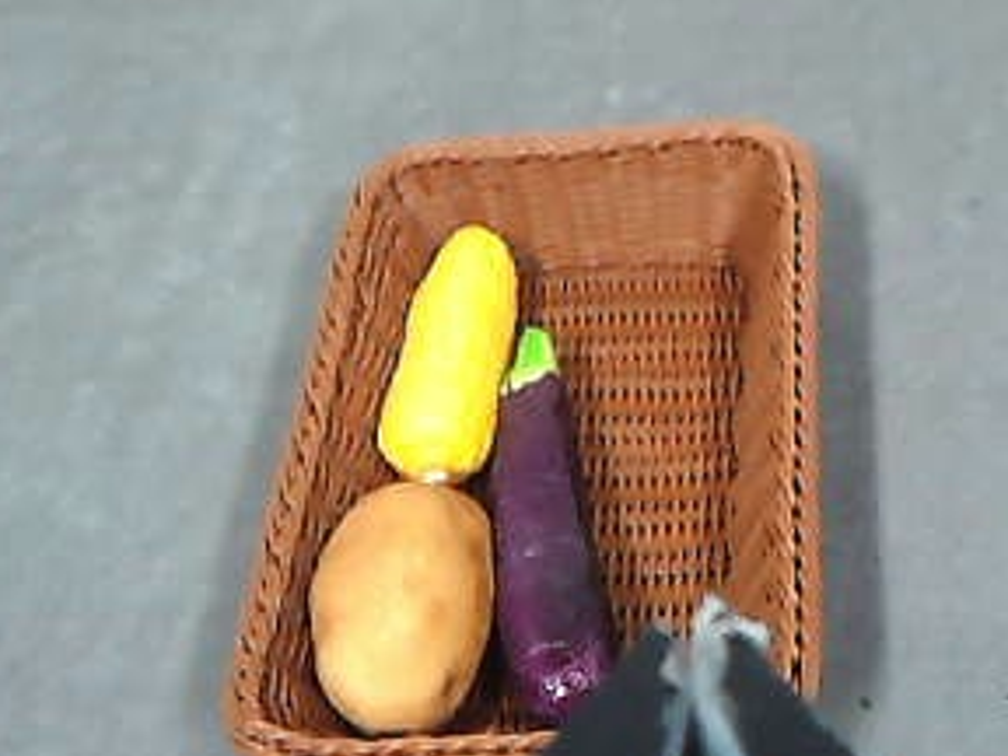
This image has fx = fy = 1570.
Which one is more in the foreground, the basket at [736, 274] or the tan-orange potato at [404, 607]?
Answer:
The tan-orange potato.
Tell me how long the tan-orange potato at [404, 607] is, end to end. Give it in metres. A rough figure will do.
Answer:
~0.08 m.
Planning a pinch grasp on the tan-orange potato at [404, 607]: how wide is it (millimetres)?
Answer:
~59 mm.
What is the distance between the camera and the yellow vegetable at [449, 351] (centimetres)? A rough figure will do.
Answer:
~60 cm.
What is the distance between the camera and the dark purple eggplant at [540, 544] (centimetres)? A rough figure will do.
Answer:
~55 cm.
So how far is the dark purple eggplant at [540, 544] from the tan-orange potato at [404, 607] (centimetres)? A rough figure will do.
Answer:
~6 cm.
